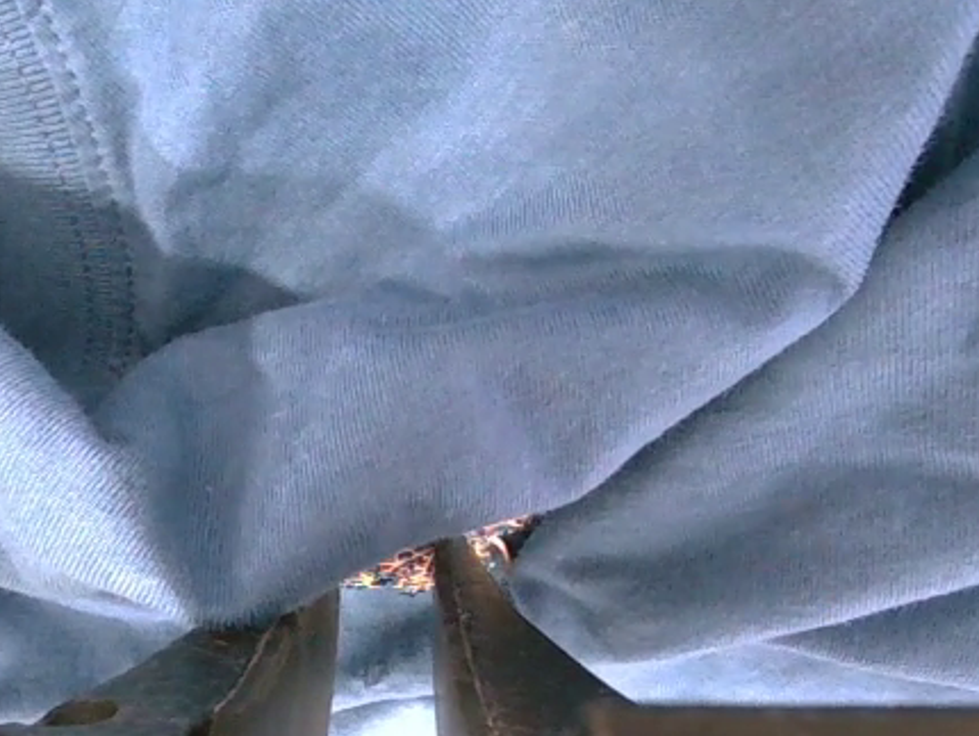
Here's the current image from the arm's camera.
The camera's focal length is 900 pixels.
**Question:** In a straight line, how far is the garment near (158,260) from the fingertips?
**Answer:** Looks like 58 mm.

